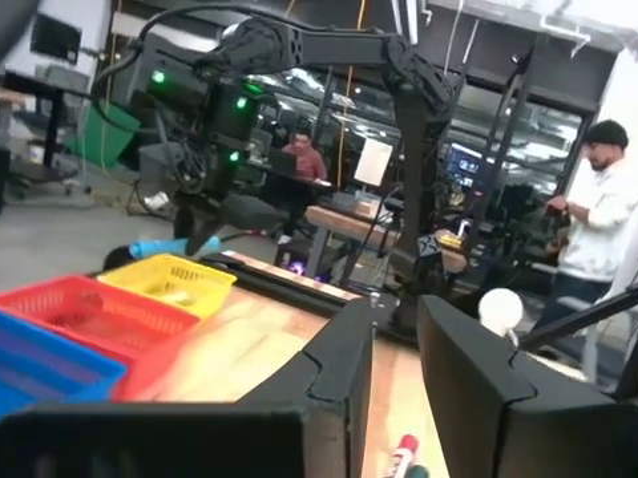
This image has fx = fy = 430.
how much do we shift the wrist sideways to center the fingers on the blue bin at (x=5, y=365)
Answer: left by 29.9 cm
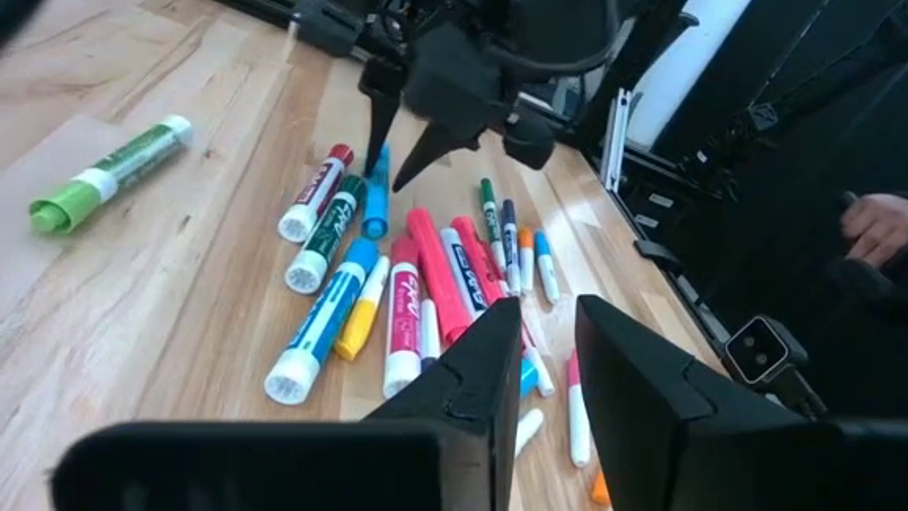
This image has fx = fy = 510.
how much do we shift the wrist sideways to center the fingers on the light-blue marker at (x=291, y=378)
Answer: left by 10.1 cm
